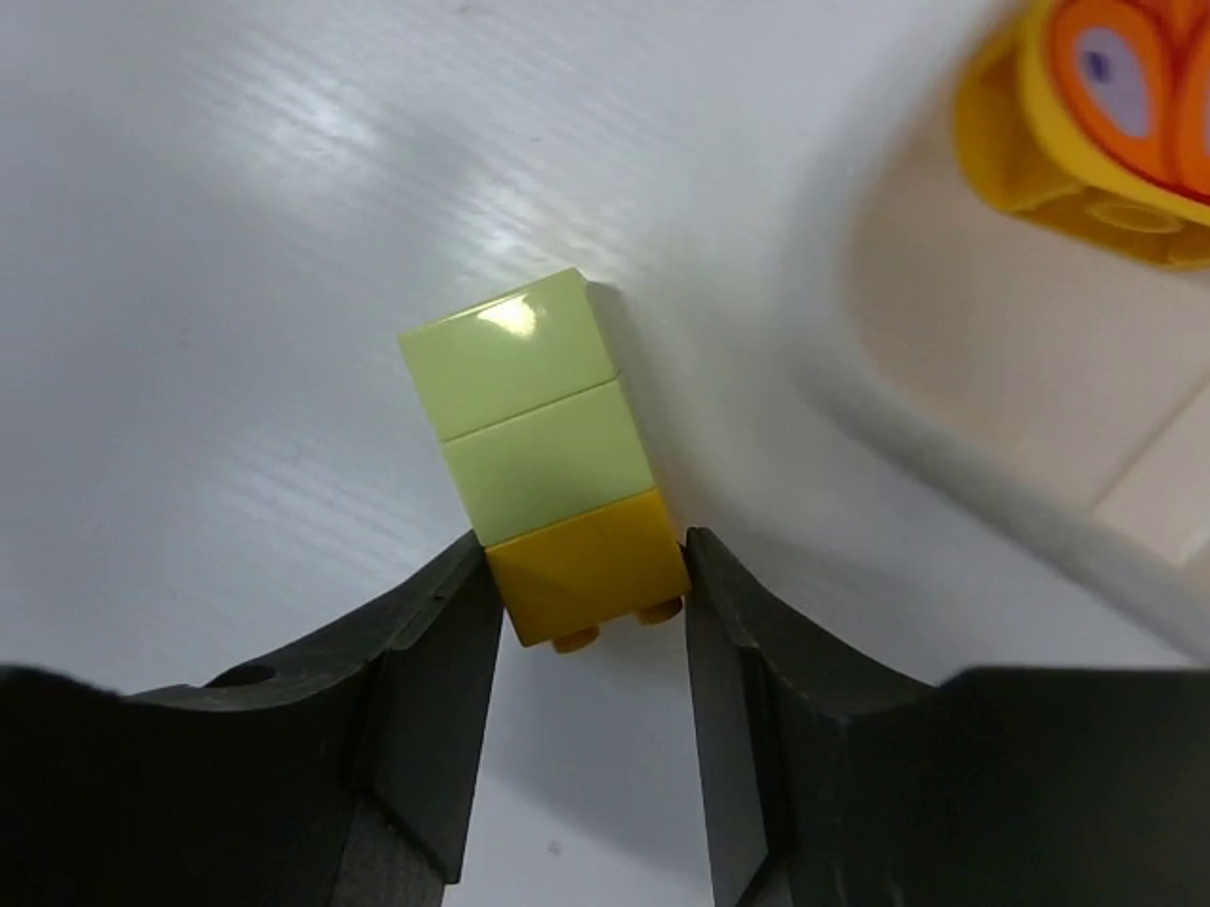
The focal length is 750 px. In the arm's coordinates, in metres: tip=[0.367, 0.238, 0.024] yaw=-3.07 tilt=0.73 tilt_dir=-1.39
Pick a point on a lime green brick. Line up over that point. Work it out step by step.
Lime green brick: at (570, 458)
Where the gripper would land: (592, 543)
Error right in the picture ≈ -0.001 m
Error up in the picture ≈ 0.020 m
Picture right, in the arm's axes = (cos(yaw), sin(yaw)) = (cos(-3.07), sin(-3.07)) = (-0.997, -0.072)
Picture up, in the arm's axes = (-sin(yaw), cos(yaw)) = (0.072, -0.997)
Move = error right × picture right + error up × picture up = -0.001 × (-0.997, -0.072) + 0.020 × (0.072, -0.997) = (0.002, -0.020) m
New position = tip + move = (0.367, 0.238) + (0.002, -0.020) = (0.369, 0.218) m
Length of the move = √(0.002² + (-0.020)²) = 0.02010 m
Lined up before moving (within 0.02 m)? 0.02010 ≥ 0.02, so no
